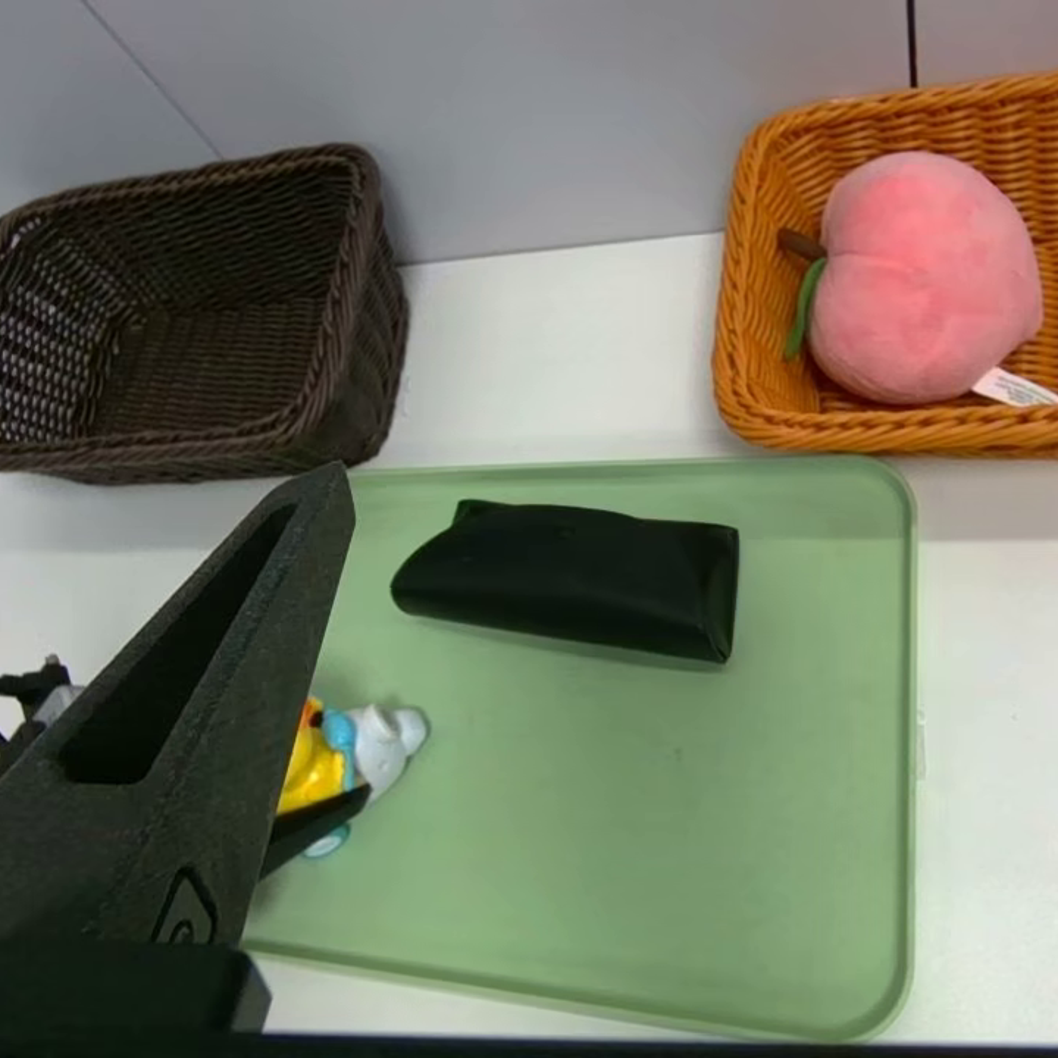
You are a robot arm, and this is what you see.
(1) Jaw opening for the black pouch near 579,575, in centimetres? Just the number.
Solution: 6.6
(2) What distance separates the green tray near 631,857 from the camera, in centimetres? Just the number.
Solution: 44.0
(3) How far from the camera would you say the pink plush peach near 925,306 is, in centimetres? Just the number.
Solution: 41.7
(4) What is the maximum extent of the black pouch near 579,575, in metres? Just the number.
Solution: 0.168
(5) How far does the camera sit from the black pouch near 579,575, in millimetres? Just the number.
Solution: 464
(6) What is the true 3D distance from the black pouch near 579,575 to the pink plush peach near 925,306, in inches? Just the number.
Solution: 7.9
